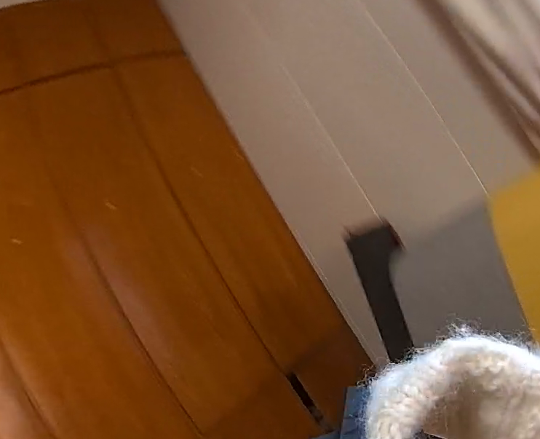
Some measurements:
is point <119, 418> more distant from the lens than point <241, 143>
No
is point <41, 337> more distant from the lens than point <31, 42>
No
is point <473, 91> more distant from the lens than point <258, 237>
No
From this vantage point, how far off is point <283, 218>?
Roughly 182 cm from the viewpoint.
